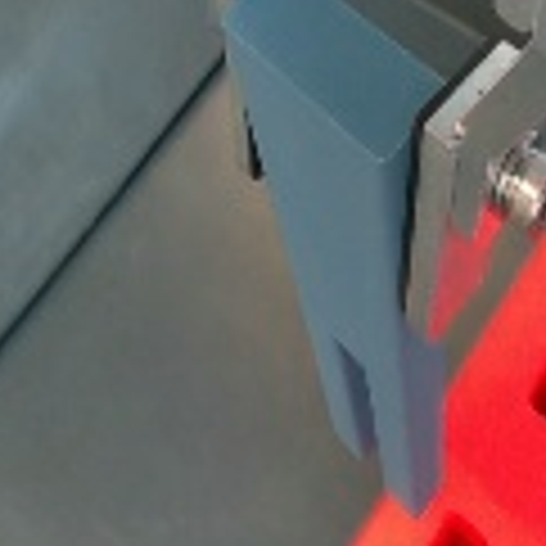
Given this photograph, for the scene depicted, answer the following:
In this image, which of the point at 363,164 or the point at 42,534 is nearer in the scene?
the point at 363,164

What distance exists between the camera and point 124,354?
0.41m

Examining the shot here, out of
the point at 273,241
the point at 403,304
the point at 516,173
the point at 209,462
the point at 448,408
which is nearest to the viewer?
the point at 516,173

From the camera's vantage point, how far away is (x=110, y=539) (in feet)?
1.20

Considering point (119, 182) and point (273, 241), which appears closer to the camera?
point (273, 241)

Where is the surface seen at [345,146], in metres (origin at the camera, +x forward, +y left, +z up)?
(0.114, -0.012, 0.015)

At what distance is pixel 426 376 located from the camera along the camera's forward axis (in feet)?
0.55

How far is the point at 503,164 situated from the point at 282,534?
0.27 meters

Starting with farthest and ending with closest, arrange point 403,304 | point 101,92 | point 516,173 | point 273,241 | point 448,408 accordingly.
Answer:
point 101,92
point 273,241
point 448,408
point 403,304
point 516,173

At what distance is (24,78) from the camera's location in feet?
1.43

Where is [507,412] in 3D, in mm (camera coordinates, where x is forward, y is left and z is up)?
(296, -102, -45)

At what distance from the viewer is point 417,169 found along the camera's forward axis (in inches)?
4.40

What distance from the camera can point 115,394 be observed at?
399 millimetres

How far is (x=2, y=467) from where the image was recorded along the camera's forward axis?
0.40m

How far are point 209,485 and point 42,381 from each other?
4.57 inches

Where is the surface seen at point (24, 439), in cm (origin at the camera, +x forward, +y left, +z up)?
(40.0, 13.9, -7.1)

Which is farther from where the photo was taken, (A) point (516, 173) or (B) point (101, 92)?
(B) point (101, 92)

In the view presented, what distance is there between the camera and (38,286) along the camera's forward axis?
436mm

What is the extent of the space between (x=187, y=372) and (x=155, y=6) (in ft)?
0.60

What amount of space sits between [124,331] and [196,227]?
64mm

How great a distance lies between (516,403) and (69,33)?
31.1 cm

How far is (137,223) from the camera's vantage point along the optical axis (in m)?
0.44

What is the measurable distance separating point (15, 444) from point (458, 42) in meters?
0.32
